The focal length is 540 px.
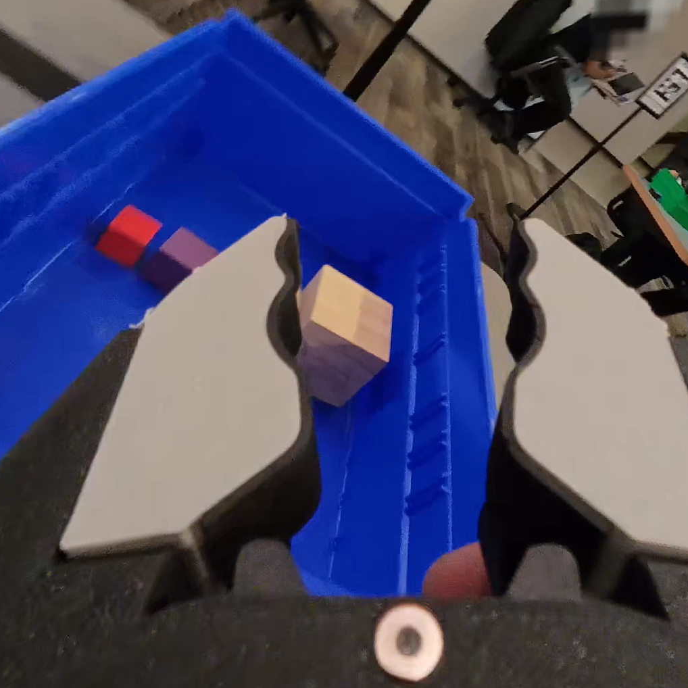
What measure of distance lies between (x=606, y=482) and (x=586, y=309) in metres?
0.035

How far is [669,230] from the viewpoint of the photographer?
1.822m

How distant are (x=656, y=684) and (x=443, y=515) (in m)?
0.190

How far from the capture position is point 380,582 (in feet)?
0.797

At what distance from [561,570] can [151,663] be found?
0.132 feet

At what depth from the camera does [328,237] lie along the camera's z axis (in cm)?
42.8

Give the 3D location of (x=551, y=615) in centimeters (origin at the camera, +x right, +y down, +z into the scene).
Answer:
(2.0, 2.5, 5.3)

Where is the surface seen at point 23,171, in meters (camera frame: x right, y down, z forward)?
(-0.110, -0.062, 0.197)

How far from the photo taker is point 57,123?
19.9 centimetres

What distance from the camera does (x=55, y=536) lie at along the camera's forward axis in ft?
0.224

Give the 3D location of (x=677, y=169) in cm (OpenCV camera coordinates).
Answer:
(161.3, -84.6, 235.9)

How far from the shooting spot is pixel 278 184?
15.84 inches

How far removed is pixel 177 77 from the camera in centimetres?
29.5

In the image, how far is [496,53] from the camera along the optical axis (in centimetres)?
348.4

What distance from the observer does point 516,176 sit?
3.677m

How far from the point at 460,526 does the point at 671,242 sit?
77.84 inches
